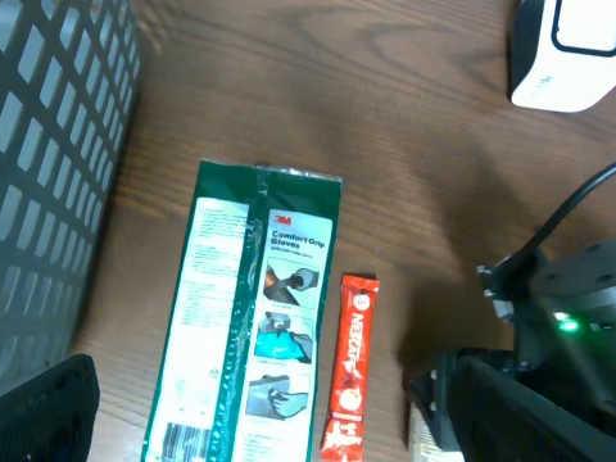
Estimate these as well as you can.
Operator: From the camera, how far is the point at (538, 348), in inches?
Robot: 10
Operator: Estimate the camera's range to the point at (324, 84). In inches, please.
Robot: 17
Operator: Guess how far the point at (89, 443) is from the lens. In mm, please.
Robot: 93
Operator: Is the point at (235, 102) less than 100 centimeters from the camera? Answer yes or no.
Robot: Yes
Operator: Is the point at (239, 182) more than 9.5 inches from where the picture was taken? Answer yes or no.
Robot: Yes
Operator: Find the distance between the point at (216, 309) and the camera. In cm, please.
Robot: 36
